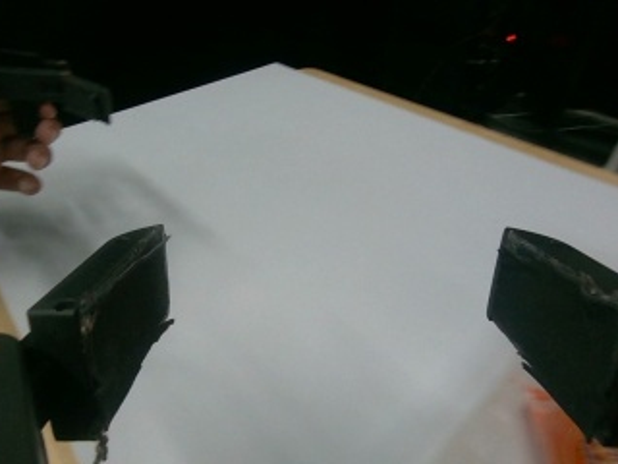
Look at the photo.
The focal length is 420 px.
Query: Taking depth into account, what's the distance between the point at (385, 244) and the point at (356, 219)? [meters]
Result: Looks like 0.041 m.
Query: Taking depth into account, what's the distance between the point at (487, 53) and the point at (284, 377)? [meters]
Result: Looks like 1.952 m.
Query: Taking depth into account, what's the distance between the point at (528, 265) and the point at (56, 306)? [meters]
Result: Looks like 0.087 m.
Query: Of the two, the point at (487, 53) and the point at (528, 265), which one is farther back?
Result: I think the point at (487, 53).
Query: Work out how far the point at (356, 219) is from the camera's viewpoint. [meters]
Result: Looks like 0.393 m.
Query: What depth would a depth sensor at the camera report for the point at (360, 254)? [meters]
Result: It's about 0.356 m away.
